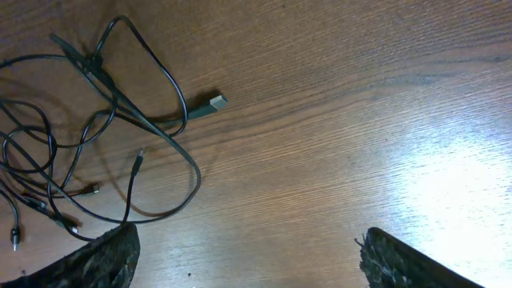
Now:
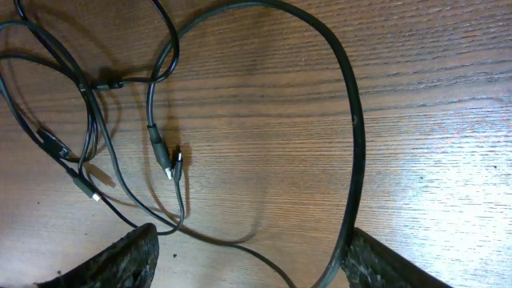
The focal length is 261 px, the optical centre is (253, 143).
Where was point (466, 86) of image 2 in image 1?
[350, 95]
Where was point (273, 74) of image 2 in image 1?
[239, 110]
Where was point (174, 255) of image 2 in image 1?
[189, 274]
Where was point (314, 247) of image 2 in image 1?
[297, 232]
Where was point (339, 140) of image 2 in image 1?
[290, 143]
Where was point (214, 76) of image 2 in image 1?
[202, 118]
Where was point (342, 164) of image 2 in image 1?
[296, 160]
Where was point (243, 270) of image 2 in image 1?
[248, 271]
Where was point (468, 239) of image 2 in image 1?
[393, 194]
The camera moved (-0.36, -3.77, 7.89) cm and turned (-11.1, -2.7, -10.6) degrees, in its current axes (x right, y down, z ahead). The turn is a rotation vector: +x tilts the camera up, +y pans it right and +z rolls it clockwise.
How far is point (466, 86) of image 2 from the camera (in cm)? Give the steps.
Match in image 1: (350, 95)
Lens distortion: small
With the camera's turn undone = (350, 95) rotated by (11.1, 2.7, 10.6) degrees = (382, 61)
Parallax in x = 382 - 466 = -84 px
Pixels from centre = 382 - 253 = 129 px
Depth = (focal length * move right - pixels from centre * move ahead) / parallax = (261 * (-0.36) - 129 * 7.89) / (-84) = (-93.96 - 1017.81) / (-84) = -1111.77 / (-84) = 13.2 cm
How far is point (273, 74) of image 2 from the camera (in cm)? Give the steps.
Match in image 1: (239, 110)
Lens distortion: small
With the camera's turn undone = (239, 110) rotated by (11.1, 2.7, 10.6) degrees = (262, 56)
Parallax in y = 56 - 74 = -18 px
Pixels from centre = 56 - 143 = -87 px
Depth = (focal length * move down - pixels from centre * move ahead) / parallax = (261 * (-3.77) - (-87) * 7.89) / (-18) = (-983.97 - (-686.43)) / (-18) = -297.54 / (-18) = 16.5 cm
